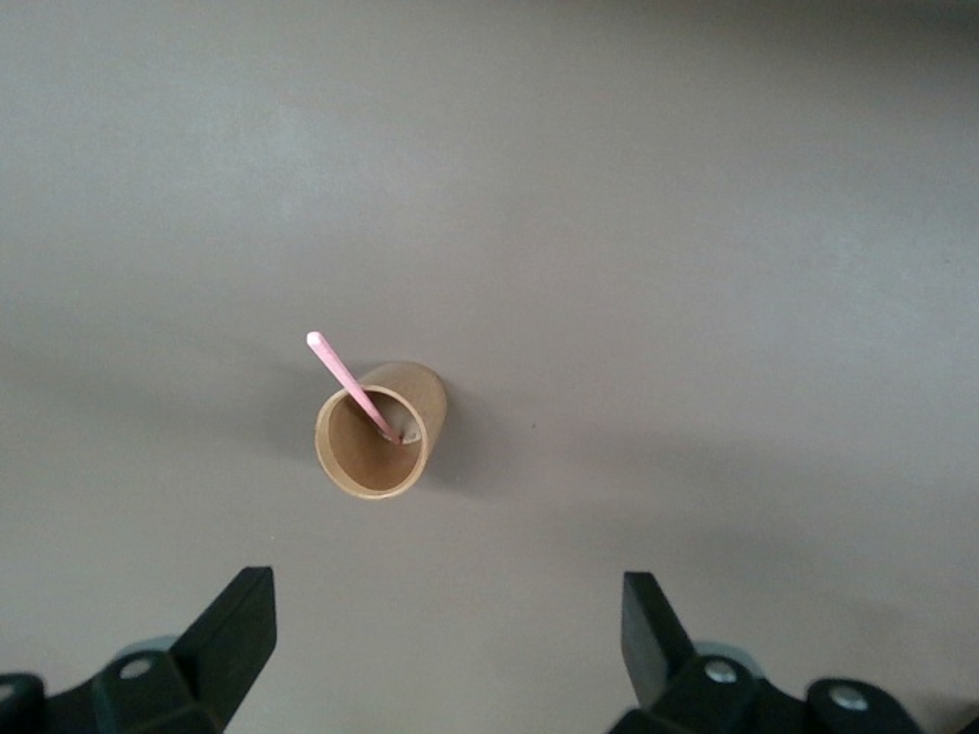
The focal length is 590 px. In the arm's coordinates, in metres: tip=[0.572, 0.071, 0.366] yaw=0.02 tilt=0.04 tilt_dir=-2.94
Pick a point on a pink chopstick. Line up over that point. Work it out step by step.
Pink chopstick: pixel (317, 343)
Spot straight below the gripper: (492, 385)
Offset right in the picture ≈ -0.091 m
Offset up in the picture ≈ 0.055 m
Picture right, in the arm's axes = (cos(yaw), sin(yaw)) = (cos(0.02), sin(0.02)) = (1.000, 0.020)
Picture up, in the arm's axes = (-sin(yaw), cos(yaw)) = (-0.020, 1.000)
Move = offset right × picture right + offset up × picture up = -0.091 × (1.000, 0.020) + 0.055 × (-0.020, 1.000) = (-0.092, 0.053) m
Goal = tip + move = (0.572, 0.071) + (-0.092, 0.053) = (0.480, 0.124) m
Length of the move = √((-0.092)² + 0.053²) = 0.106 m
Lined up to begin with (within 0.02 m)? 0.106 ≥ 0.02, so no
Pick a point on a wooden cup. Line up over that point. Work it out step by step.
Wooden cup: pixel (369, 467)
Spot straight below the gripper: (492, 385)
Offset right in the picture ≈ -0.094 m
Offset up in the picture ≈ -0.051 m
Picture right, in the arm's axes = (cos(yaw), sin(yaw)) = (cos(0.02), sin(0.02)) = (1.000, 0.020)
Picture up, in the arm's axes = (-sin(yaw), cos(yaw)) = (-0.020, 1.000)
Move = offset right × picture right + offset up × picture up = -0.094 × (1.000, 0.020) + (-0.051) × (-0.020, 1.000) = (-0.093, -0.053) m
Goal = tip + move = (0.572, 0.071) + (-0.093, -0.053) = (0.479, 0.018) m
Length of the move = √((-0.093)² + (-0.053)²) = 0.107 m
Lined up to begin with (within 0.02 m)? 0.107 ≥ 0.02, so no
